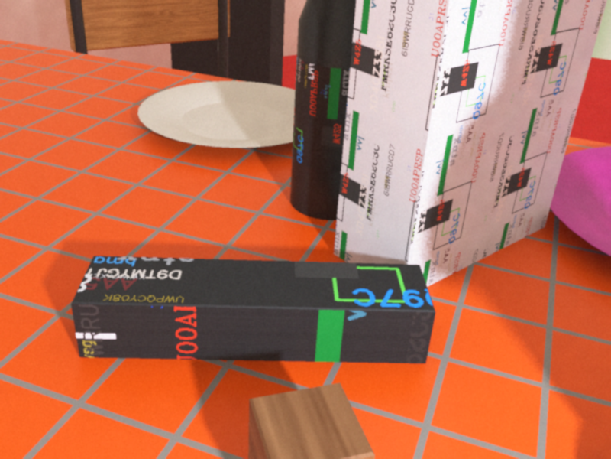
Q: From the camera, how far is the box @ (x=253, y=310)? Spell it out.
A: Thirty-three centimetres
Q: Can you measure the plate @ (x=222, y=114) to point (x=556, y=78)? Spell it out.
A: Thirty-five centimetres
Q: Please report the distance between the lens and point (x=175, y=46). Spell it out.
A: Two hundred seventy-six centimetres
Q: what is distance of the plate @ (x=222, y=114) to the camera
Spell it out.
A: Sixty-five centimetres
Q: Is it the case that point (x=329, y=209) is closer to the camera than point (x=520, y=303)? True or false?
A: False
